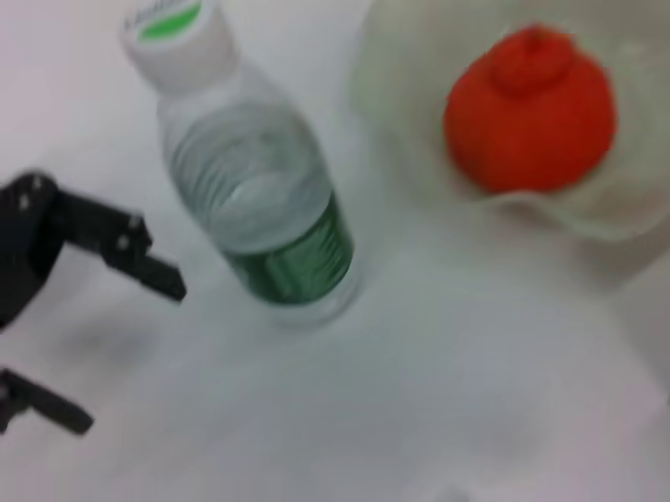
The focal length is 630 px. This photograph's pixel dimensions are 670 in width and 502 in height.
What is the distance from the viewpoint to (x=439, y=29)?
0.372m

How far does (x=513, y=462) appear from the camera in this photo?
0.881ft

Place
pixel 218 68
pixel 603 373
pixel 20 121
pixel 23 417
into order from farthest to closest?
pixel 20 121, pixel 23 417, pixel 603 373, pixel 218 68

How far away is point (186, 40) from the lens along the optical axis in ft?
0.604

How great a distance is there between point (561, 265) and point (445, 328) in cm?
6.6

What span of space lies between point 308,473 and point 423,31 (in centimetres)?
24.9

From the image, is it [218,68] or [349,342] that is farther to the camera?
[349,342]

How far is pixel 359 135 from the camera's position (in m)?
0.385

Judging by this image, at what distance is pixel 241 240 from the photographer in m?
0.248

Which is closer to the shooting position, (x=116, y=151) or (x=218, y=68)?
(x=218, y=68)

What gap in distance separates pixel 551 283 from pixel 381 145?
13.0 cm

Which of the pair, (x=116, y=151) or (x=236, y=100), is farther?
(x=116, y=151)

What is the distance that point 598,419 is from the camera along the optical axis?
27.1 centimetres

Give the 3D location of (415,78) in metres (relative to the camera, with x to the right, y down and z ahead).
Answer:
(0.042, -0.100, 0.364)

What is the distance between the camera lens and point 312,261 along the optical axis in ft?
0.885

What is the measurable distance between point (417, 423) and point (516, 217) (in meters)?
0.121

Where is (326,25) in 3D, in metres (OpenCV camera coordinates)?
(-0.011, -0.159, 0.444)

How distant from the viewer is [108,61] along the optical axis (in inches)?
18.36

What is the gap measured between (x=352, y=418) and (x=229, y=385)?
64 mm

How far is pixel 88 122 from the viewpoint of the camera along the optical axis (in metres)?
0.434

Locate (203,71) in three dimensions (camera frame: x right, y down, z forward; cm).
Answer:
(-4.3, -5.6, 19.8)

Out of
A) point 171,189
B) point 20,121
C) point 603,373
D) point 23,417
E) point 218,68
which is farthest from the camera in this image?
point 20,121

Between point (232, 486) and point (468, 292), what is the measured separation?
0.470ft
